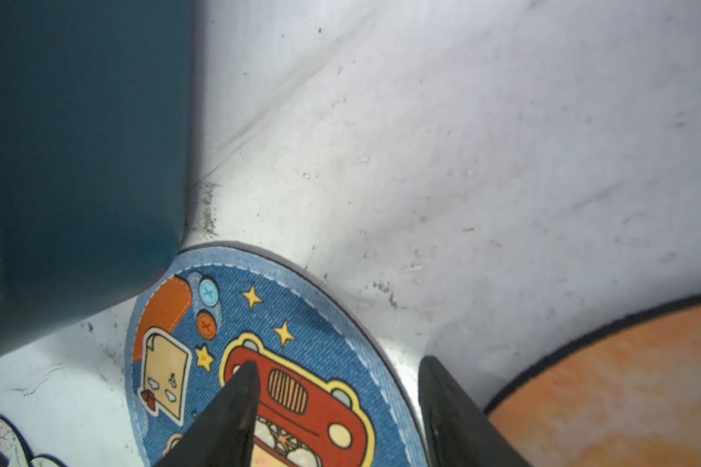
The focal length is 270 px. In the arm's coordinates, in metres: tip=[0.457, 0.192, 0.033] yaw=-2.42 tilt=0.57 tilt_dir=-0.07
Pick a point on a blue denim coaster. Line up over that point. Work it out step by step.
Blue denim coaster: pixel (310, 361)
Spot straight below the gripper: (352, 355)
Error right in the image: about -0.019 m
Error up in the image: about -0.006 m
Image right, in the arm's axes = (cos(yaw), sin(yaw)) = (cos(-2.42), sin(-2.42)) = (-0.751, -0.661)
Image up, in the arm's axes = (-sin(yaw), cos(yaw)) = (0.661, -0.751)
Move = error right * image right + error up * image up = -0.019 * (-0.751, -0.661) + (-0.006) * (0.661, -0.751) = (0.010, 0.017) m
New position = tip + move = (0.457, 0.192) + (0.010, 0.017) = (0.467, 0.209) m
Distance to move = sqrt(0.010^2 + 0.017^2) = 0.01972 m
Lined up to begin with (within 0.02 m)? 0.01972 < 0.02, so yes
